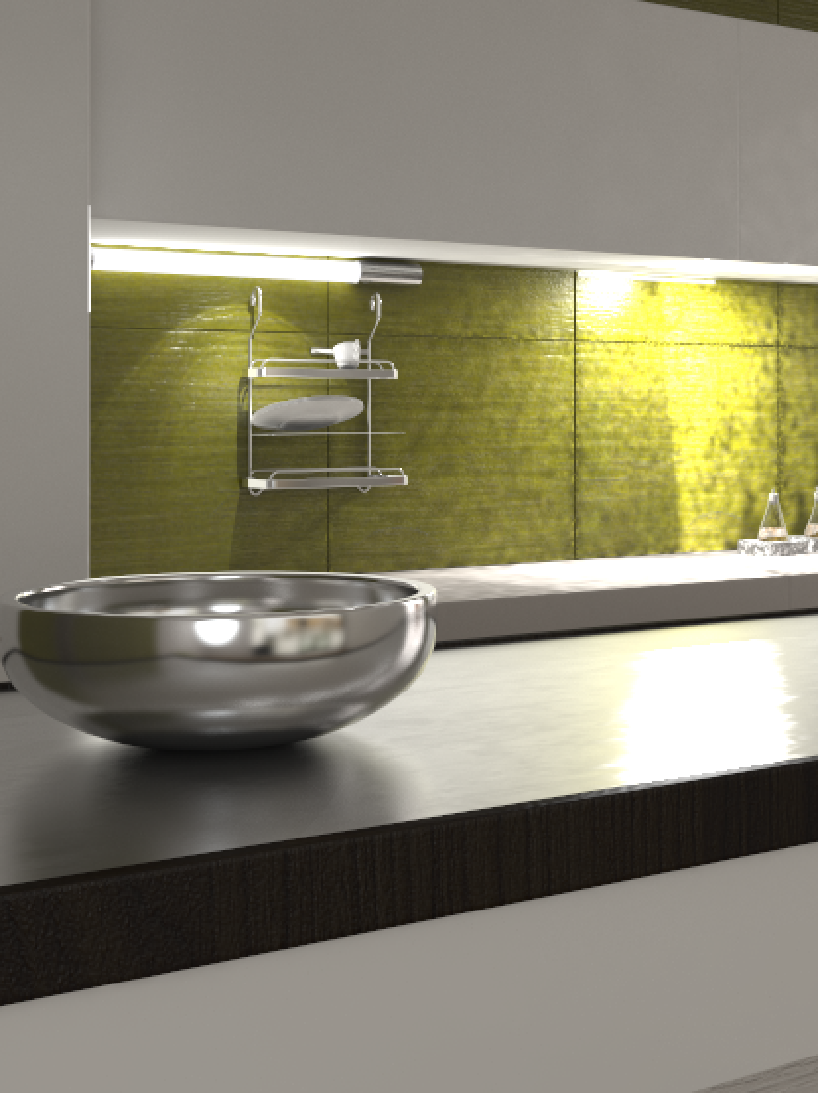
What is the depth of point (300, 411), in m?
2.839
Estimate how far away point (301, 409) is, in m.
2.839
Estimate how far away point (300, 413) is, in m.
2.838
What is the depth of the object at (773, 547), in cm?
342.8
